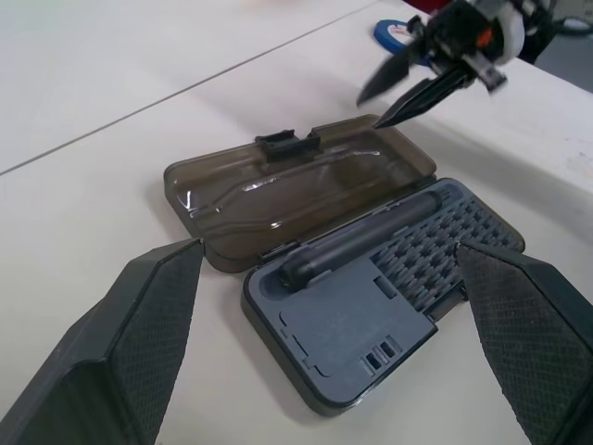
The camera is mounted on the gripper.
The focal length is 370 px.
the surface at (524, 229) minus the surface at (523, 268) depth = 0.228 m
depth diff the surface at (154, 105) - the surface at (551, 375) = 0.220 m
the surface at (161, 347) distance to camera = 0.073 m
distance from camera to the surface at (296, 318) = 0.183 m
